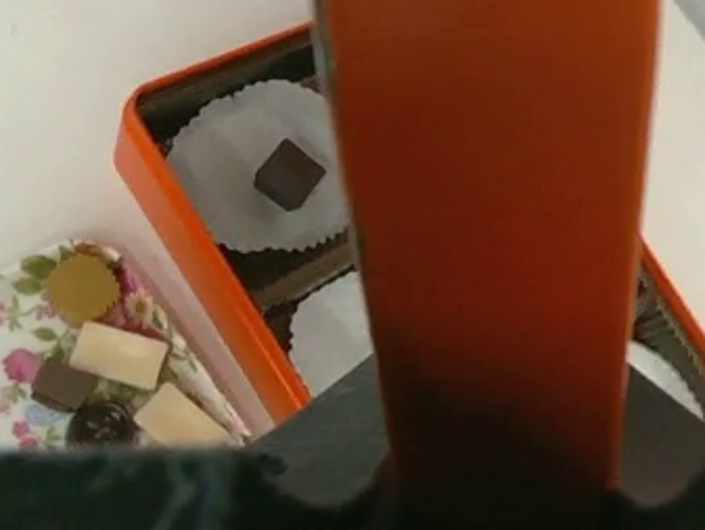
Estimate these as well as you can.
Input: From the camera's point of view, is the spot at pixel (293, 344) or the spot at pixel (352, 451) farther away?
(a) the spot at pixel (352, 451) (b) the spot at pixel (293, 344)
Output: (b) the spot at pixel (293, 344)
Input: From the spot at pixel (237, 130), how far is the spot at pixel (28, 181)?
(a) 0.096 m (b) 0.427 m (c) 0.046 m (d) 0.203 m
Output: (a) 0.096 m
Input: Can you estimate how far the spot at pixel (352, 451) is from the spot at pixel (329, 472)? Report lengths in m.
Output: 0.006 m
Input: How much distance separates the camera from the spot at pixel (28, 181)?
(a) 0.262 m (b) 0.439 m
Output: (b) 0.439 m
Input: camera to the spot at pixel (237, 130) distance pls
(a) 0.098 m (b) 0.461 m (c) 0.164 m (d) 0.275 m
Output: (b) 0.461 m
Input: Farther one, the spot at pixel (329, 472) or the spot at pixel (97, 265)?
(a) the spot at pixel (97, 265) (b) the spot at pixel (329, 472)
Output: (a) the spot at pixel (97, 265)
